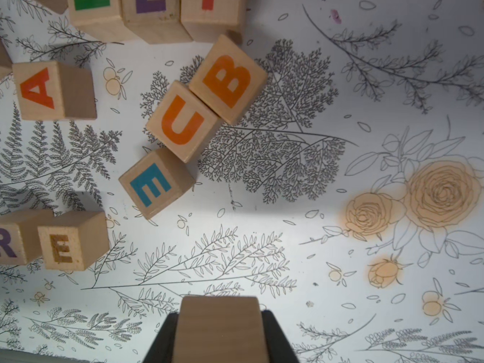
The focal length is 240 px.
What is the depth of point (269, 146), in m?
0.15
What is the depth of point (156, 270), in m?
0.18
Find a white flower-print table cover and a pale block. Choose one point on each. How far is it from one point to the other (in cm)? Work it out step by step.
White flower-print table cover: at (368, 208), depth ≈ 15.2 cm
Pale block: at (229, 80), depth ≈ 12.1 cm
Gap across the image ≈ 10.8 cm
Depth gap = 15.2 − 12.1 = 3.1 cm
Distance = √(gap across the image² + depth gap²) = √(10.8² + 3.1²) = 11.2 cm
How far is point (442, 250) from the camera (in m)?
0.15
